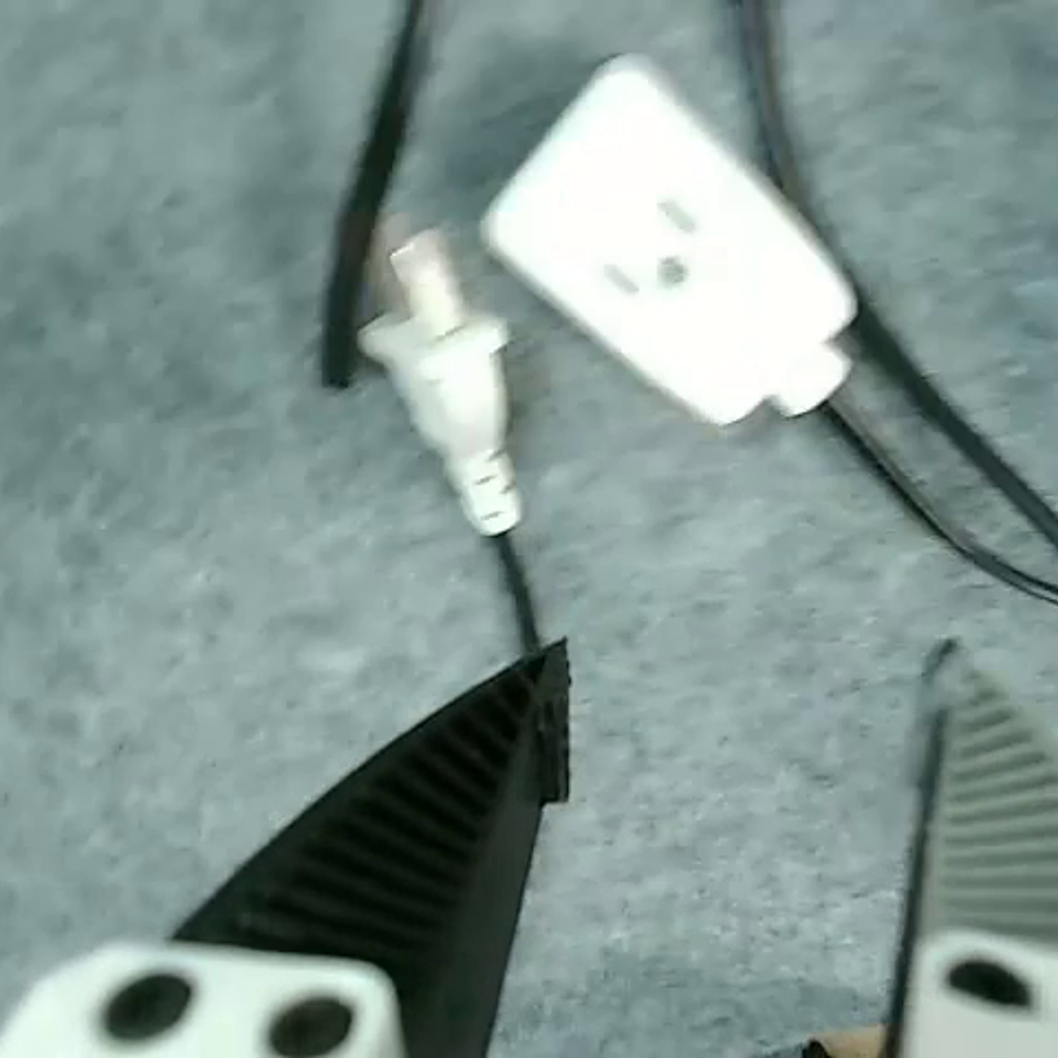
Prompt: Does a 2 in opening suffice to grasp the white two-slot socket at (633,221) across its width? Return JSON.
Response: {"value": true}

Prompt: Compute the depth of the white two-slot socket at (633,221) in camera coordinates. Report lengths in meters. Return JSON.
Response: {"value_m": 0.14}

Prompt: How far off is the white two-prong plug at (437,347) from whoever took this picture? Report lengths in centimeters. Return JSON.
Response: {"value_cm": 16}

